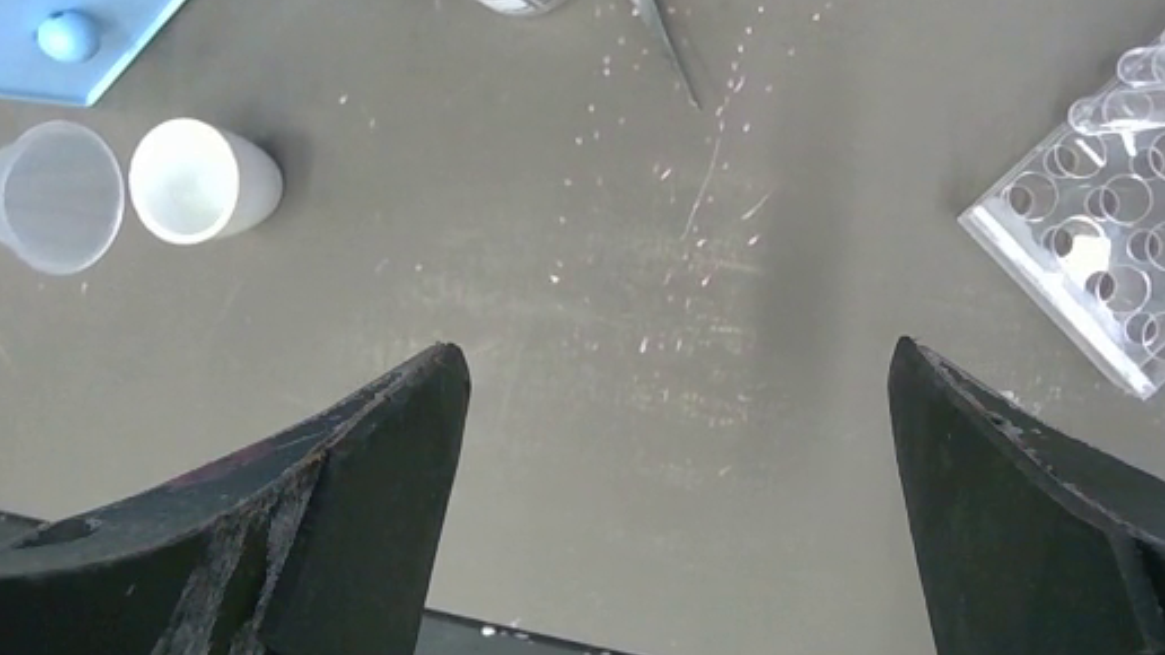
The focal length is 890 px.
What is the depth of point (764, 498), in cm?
31.6
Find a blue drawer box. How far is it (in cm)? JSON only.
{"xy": [71, 10], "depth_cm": 32.0}
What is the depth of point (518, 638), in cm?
33.3
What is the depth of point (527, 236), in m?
0.332
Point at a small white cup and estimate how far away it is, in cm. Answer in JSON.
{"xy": [206, 184], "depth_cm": 31.9}
